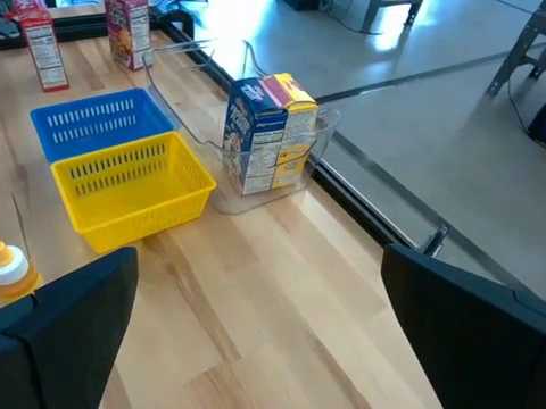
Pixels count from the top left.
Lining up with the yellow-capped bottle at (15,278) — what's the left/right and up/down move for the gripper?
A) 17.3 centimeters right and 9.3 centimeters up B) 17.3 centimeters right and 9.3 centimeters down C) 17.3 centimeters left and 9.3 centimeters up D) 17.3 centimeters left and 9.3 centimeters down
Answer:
D
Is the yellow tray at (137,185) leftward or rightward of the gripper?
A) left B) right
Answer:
A
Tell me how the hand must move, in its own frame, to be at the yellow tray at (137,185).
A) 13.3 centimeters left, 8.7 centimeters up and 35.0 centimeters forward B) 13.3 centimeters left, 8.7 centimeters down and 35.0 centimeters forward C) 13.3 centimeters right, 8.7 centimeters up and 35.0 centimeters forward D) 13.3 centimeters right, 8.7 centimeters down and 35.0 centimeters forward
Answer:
B
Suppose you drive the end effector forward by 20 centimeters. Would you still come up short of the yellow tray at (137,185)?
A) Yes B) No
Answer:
A
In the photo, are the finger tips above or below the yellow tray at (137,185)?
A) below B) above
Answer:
A
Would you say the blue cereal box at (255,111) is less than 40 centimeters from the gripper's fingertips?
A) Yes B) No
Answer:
A
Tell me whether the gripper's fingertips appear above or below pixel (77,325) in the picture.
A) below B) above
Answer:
B
